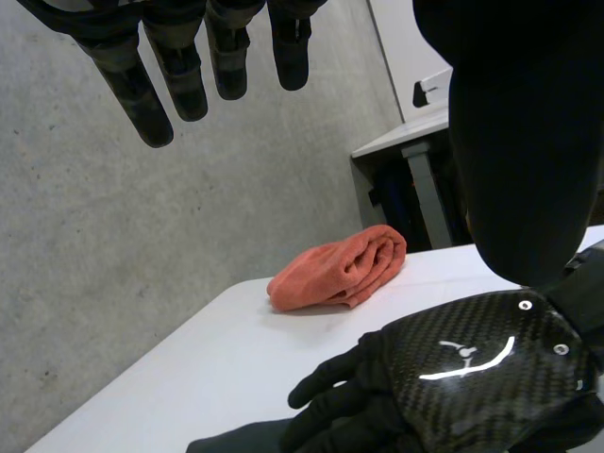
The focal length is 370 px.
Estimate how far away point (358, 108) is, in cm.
192.8
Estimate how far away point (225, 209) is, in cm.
96.8
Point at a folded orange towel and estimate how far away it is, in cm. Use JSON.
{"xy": [344, 269], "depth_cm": 55.4}
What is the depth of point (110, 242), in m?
0.694
